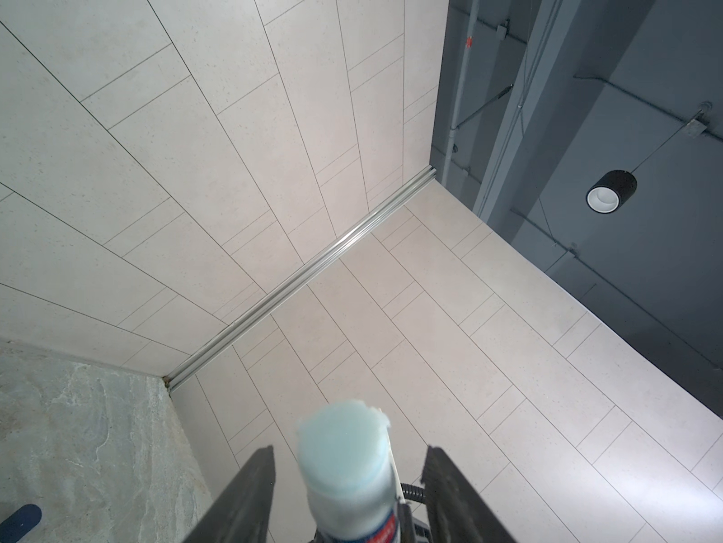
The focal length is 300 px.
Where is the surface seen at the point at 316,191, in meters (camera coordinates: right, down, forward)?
(-0.110, -0.174, 0.728)

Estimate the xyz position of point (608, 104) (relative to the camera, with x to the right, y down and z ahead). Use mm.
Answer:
(1830, -1152, 2411)

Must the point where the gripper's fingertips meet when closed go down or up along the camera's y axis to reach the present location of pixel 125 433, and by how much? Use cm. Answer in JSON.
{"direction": "down", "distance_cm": 22.2}

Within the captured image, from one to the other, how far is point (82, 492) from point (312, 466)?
0.557 m

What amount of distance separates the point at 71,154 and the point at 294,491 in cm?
70.9

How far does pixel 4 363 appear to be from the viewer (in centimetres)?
41.9

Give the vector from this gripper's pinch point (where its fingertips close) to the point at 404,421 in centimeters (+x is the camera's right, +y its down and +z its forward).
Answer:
(10.5, 27.9, 61.6)

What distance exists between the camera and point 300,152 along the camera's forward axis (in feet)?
2.062

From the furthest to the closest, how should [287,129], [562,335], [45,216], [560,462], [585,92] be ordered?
[585,92], [562,335], [560,462], [287,129], [45,216]

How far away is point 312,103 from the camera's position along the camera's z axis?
1.892ft

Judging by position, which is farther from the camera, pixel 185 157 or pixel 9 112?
pixel 185 157

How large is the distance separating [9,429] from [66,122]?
37.9cm

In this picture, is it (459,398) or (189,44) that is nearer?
(189,44)

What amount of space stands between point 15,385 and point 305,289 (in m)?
0.584

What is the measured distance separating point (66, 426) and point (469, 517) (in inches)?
24.99

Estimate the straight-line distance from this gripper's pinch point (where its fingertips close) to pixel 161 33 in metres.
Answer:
0.505

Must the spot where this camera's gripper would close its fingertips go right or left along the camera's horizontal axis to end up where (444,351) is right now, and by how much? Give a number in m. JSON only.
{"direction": "right", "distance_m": 0.213}

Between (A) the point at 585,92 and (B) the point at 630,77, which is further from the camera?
(A) the point at 585,92

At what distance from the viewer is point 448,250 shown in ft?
2.922

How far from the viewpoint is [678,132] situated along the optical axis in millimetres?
2206

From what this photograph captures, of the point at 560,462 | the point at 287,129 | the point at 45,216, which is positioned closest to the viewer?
the point at 45,216

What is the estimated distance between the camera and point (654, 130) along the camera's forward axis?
229.4 centimetres

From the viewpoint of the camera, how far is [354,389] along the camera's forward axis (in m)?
0.746

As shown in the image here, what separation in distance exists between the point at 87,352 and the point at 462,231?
37.15 inches

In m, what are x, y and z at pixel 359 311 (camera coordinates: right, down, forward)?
(-0.009, 0.106, 0.833)

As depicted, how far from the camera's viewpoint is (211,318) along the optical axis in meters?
0.758

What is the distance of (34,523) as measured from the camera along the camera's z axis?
0.304m
